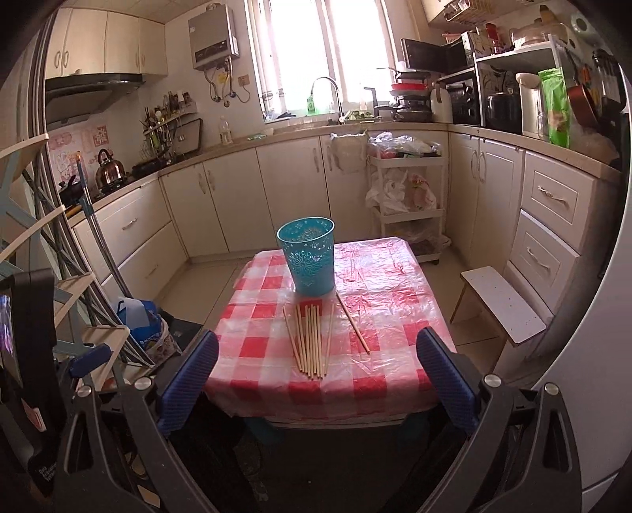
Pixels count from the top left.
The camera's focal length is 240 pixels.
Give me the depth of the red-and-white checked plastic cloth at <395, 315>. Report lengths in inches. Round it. 19 inches or so.
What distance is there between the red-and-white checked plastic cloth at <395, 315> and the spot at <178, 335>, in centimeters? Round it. It comes to 111 centimeters.
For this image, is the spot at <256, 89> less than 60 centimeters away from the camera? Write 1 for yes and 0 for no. 0
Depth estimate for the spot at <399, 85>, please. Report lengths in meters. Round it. About 1.15 meters from the camera.
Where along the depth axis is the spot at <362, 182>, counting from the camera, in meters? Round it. 1.32 meters, roughly.
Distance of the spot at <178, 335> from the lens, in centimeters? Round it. I'd estimate 109 centimeters.
